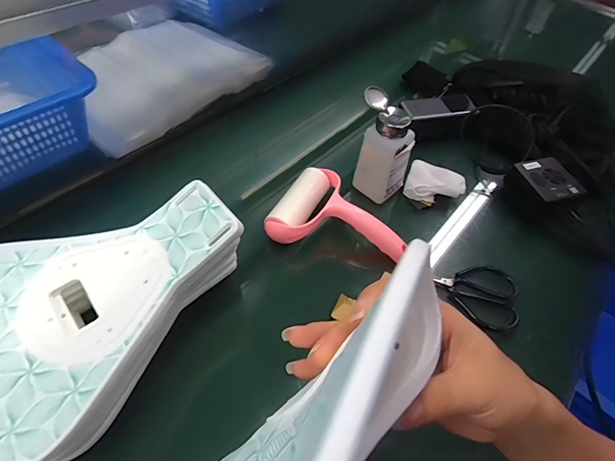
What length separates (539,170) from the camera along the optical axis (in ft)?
1.684

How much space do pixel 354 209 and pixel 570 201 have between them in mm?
296

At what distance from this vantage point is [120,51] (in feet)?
2.173

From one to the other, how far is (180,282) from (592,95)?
671 mm

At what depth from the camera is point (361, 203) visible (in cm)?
55.2

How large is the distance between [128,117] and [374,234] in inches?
16.33

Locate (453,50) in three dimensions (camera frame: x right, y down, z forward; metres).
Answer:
(0.536, -0.665, 1.322)

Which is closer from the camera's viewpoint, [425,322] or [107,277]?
[425,322]

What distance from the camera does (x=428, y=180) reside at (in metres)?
0.524

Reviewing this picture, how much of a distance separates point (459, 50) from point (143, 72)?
44.79 inches

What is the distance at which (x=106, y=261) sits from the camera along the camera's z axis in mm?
336

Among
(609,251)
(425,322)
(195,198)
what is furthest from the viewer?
(609,251)

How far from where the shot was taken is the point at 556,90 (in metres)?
0.579

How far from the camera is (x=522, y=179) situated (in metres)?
0.506

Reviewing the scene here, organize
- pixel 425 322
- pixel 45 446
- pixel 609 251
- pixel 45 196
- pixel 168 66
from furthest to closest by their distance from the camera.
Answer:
pixel 168 66 > pixel 45 196 > pixel 609 251 > pixel 45 446 > pixel 425 322

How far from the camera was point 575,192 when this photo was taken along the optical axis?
0.491 metres

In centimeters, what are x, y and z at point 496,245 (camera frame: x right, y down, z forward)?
(25.0, 1.8, 49.6)

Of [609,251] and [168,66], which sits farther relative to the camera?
[168,66]

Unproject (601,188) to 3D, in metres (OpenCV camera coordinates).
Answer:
(0.414, -0.060, 0.514)

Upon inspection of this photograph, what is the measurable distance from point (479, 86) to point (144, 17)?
0.695 meters

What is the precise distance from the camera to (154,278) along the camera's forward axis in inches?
12.76

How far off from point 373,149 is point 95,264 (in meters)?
0.327

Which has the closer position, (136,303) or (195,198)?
(136,303)
